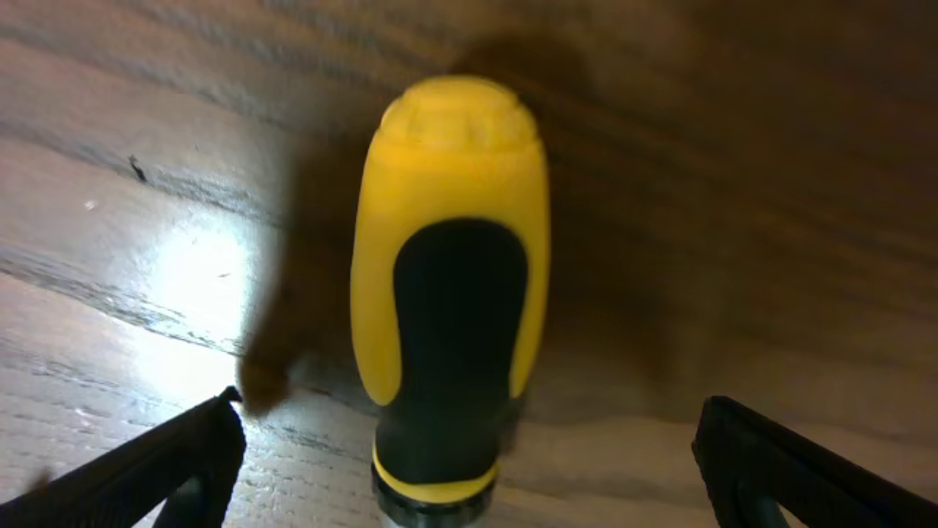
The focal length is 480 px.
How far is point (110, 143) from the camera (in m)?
0.08
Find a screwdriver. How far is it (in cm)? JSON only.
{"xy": [455, 222], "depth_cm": 6.2}
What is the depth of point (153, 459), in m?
0.07
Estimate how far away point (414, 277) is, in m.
0.06
